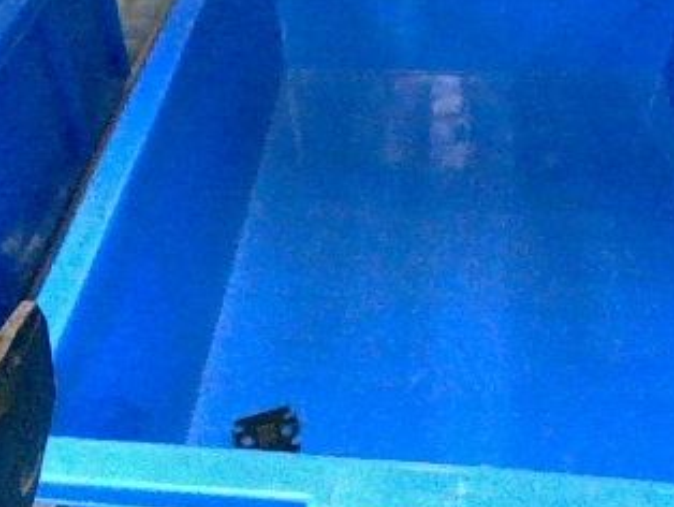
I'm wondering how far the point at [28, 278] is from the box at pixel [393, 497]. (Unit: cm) about 36.1 centimeters
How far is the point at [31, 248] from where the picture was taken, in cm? about 55.5 centimeters
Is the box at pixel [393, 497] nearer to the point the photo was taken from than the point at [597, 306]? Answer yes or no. yes
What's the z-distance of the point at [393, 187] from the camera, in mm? about 639 millimeters
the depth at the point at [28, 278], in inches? about 21.9 inches
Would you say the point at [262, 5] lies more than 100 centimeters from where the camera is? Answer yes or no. no
